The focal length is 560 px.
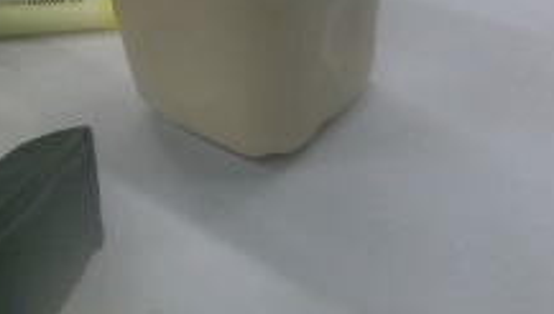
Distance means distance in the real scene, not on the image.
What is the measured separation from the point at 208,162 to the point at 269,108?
0.131 feet

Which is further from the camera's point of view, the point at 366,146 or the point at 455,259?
the point at 366,146

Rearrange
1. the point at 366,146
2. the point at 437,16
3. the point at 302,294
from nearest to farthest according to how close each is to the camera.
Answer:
the point at 302,294 → the point at 366,146 → the point at 437,16

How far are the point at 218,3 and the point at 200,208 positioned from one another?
0.073 metres

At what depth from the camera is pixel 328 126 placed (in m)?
0.223

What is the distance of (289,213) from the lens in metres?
0.192

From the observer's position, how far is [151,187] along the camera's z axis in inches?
8.03

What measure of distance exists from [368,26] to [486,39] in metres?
0.090

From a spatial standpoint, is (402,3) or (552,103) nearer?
(552,103)

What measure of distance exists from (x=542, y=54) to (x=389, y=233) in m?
0.133

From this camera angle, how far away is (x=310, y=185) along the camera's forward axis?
7.91 inches

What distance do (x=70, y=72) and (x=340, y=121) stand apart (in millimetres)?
130

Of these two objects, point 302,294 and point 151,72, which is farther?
point 151,72

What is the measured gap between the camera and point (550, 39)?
0.261 meters

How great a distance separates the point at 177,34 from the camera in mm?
179

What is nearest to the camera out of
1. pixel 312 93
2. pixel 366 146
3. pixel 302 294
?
pixel 302 294

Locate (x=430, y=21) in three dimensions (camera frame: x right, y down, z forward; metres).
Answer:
(0.079, -0.070, 0.279)

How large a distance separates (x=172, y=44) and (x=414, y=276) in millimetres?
107

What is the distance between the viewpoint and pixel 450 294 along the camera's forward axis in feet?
0.545

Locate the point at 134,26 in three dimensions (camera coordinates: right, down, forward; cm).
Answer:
(-4.9, -4.5, 19.1)

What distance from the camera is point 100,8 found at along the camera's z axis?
0.283 m

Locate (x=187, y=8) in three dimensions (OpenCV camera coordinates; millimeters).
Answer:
(-27, -46, 168)

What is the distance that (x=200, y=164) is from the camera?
21.1 cm
